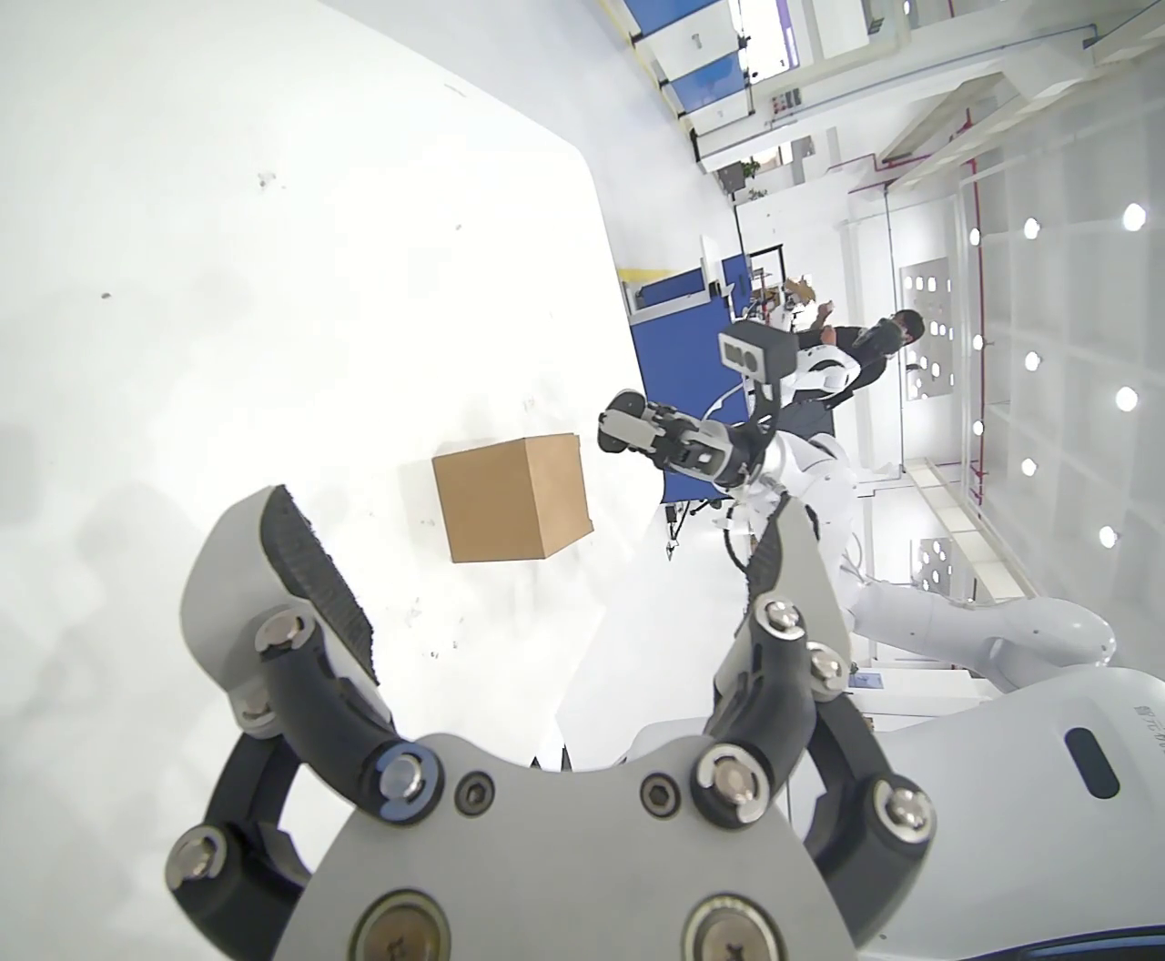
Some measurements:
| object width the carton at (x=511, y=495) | 10.9 cm. |
